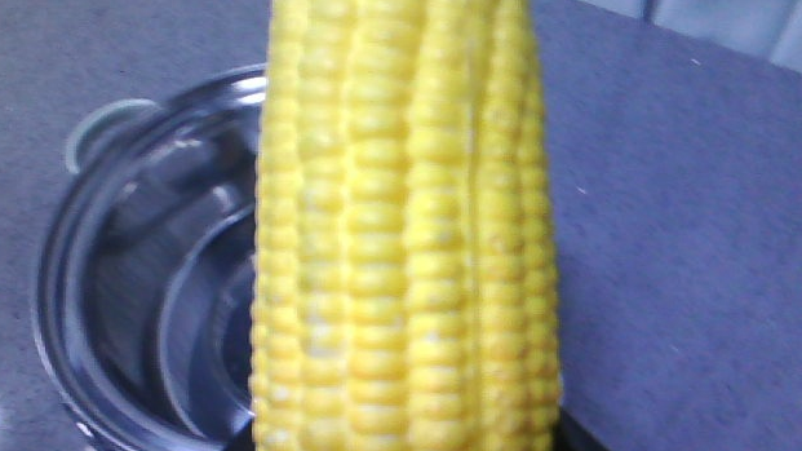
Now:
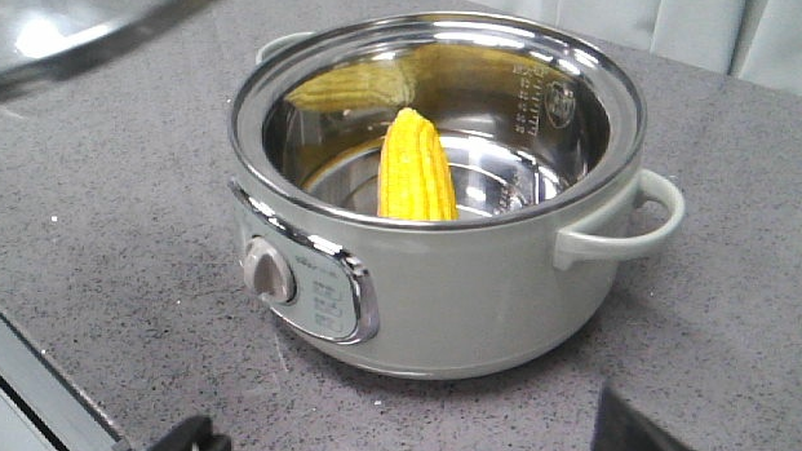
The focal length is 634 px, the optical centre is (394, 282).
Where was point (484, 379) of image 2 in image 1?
out of view
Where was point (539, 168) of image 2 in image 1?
hidden
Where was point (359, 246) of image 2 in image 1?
out of view
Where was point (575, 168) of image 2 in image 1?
hidden
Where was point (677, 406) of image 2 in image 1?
out of view
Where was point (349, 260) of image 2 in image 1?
out of view
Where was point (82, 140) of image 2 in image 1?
out of view
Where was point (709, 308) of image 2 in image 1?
[615, 376]
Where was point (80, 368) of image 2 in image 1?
out of view
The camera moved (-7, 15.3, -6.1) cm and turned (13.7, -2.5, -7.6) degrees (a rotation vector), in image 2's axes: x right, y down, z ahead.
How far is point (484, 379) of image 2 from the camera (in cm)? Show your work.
Same point in image 1: out of view, so can't triangulate
Depth: about 39.3 cm
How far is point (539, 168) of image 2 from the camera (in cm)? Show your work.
Same point in image 1: hidden, so can't triangulate
Depth: about 44.7 cm
